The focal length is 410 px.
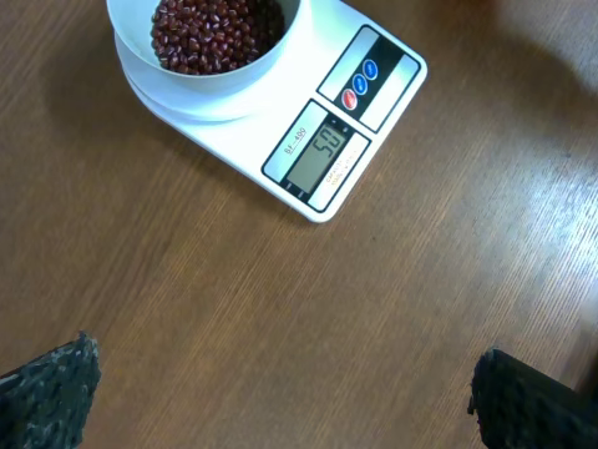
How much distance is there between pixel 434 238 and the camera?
1.007 ft

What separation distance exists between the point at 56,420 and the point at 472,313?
28.3 centimetres

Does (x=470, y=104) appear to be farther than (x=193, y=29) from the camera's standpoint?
Yes

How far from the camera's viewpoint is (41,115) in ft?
1.043

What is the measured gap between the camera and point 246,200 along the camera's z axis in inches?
12.16

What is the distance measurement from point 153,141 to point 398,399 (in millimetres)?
266

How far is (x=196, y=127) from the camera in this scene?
0.293m

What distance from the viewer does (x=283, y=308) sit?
0.297 metres

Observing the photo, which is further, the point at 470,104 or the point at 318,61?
the point at 470,104

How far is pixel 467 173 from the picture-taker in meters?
0.315

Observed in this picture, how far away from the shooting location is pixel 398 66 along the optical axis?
309 mm

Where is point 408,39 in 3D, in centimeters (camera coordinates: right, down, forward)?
(8.9, -15.2, 33.2)

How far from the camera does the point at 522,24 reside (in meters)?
0.335

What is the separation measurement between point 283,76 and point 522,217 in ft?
0.686

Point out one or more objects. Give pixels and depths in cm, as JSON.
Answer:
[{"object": "scale", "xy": [343, 137], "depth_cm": 29.9}, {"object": "beans", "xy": [214, 29], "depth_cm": 27.5}]

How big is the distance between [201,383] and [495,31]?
0.361 metres

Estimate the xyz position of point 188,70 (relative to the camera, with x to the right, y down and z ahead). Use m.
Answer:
(-0.075, -0.104, 0.272)
